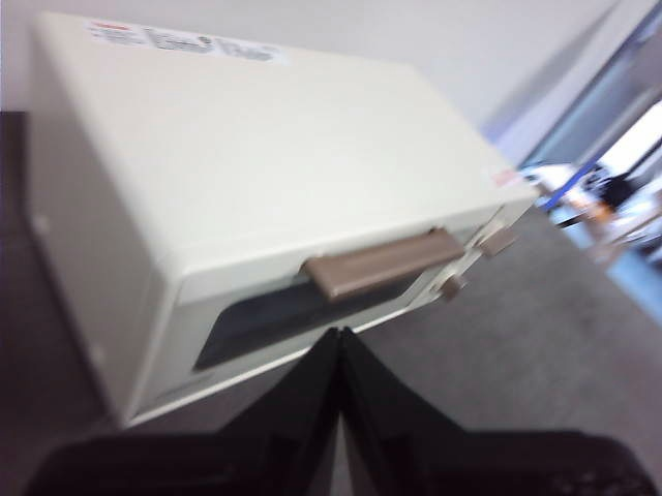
the spot at column 440, row 216 distance to camera (mm) = 337
camera range to the spot at column 414, row 134 (mm) = 404
nearest to cam (the spot at column 64, row 98|the spot at column 545, row 334) = spot at column 64, row 98
lens-to-spot at column 299, row 267 distance (mm) = 272
distance camera to the spot at column 154, row 31 (mm) = 330
lens-to-spot at column 336, row 67 distance (mm) = 429
